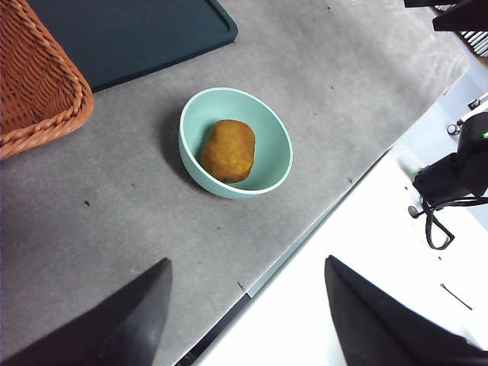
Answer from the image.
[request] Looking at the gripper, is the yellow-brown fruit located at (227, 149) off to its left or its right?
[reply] left
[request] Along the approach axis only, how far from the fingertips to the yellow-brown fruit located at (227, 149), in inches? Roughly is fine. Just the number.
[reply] 9
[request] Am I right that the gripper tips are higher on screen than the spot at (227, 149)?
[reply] no
